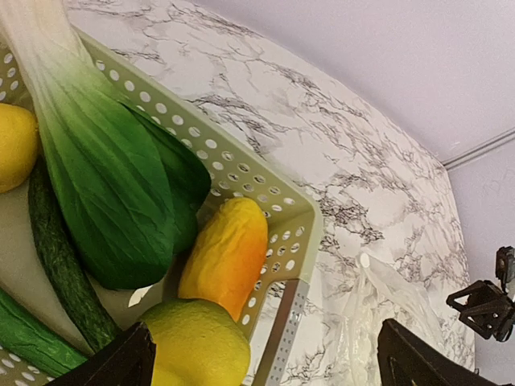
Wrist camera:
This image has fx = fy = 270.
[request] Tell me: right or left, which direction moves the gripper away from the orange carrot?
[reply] right
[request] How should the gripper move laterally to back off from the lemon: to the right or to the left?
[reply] right
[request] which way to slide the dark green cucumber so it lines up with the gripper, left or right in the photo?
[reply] right
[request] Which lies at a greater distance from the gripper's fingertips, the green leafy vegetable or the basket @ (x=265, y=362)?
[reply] green leafy vegetable
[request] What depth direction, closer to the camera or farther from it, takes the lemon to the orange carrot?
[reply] farther
